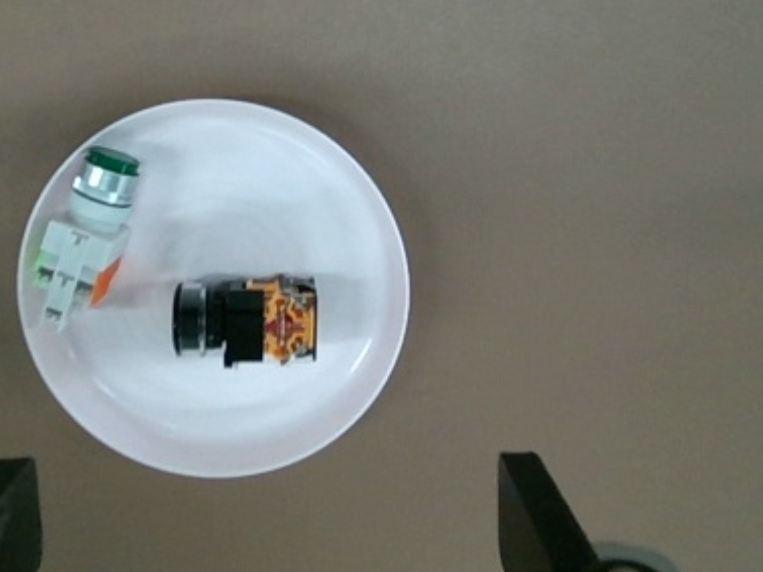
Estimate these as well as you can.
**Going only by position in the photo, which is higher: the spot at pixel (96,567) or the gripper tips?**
The gripper tips.

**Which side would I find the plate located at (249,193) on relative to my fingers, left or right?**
Left.

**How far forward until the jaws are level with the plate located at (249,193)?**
Around 8.6 inches.

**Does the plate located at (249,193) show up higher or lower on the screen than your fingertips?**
Higher.

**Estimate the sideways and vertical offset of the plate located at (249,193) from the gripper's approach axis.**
Left by 0.8 inches, up by 1.2 inches.

